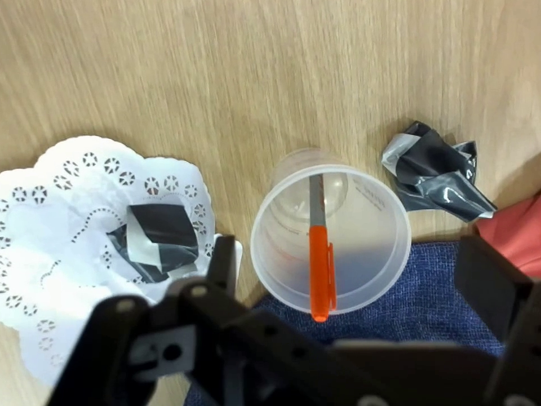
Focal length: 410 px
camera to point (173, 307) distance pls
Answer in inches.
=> 4.5
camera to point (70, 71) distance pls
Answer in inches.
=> 11.9
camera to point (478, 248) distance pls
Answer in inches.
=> 5.7
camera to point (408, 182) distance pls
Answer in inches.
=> 12.2
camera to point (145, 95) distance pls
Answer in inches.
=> 12.2
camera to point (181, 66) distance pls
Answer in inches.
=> 11.9
